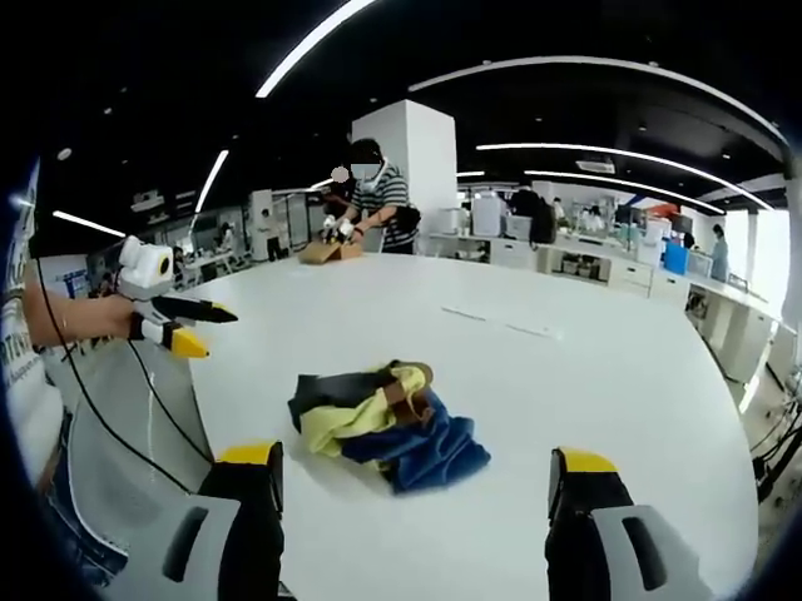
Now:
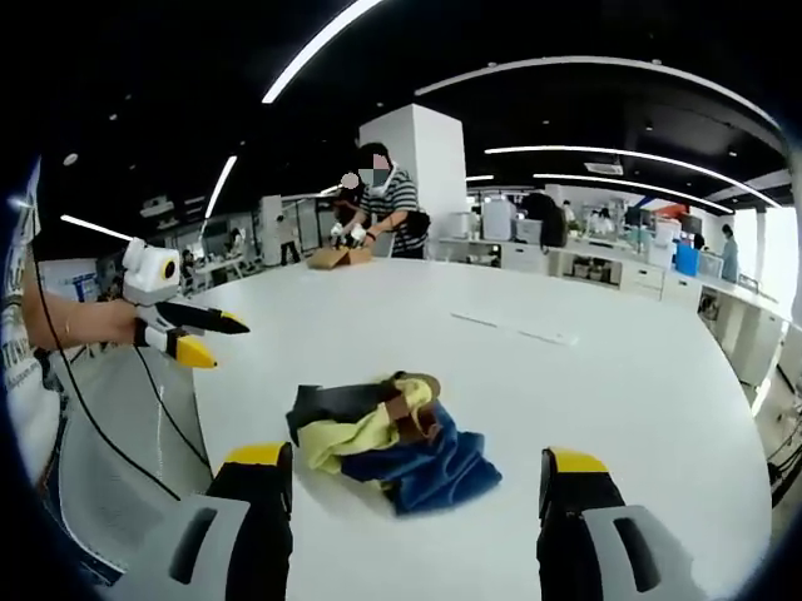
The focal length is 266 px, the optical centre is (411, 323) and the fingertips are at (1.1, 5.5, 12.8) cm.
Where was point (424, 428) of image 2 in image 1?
[418, 411]
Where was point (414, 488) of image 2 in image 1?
[410, 468]
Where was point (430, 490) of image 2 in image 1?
[425, 468]
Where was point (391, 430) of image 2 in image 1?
[388, 413]
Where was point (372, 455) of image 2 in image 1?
[371, 437]
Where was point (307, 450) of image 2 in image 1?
[309, 434]
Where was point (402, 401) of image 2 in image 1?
[399, 386]
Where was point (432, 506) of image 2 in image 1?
[427, 484]
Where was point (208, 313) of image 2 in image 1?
[200, 305]
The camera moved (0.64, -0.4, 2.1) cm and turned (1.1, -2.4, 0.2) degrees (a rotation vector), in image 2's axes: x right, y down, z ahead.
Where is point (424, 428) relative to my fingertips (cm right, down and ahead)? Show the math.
Same point in image 1: (418, 411)
Lens distortion: too large to triangulate
Estimated depth ≈ 24.8 cm
Right of the camera ≈ 1.2 cm
Down from the camera ≈ 10.4 cm
Offset = (right, down, depth) − fingertips = (1.2, 10.4, 24.8) − (1.1, 5.5, 12.8) = (0.1, 4.9, 12.0) cm
Is that point where the fingertips would close? no
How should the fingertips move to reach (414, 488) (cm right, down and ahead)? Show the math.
Same point in image 1: (410, 468)
Lens distortion: too large to triangulate
Estimated depth ≈ 20.0 cm
Right of the camera ≈ 0.2 cm
Down from the camera ≈ 14.4 cm
Offset = (right, down, depth) − fingertips = (0.2, 14.4, 20.0) − (1.1, 5.5, 12.8) = (-0.9, 8.9, 7.2) cm
Is that point where the fingertips would close? no
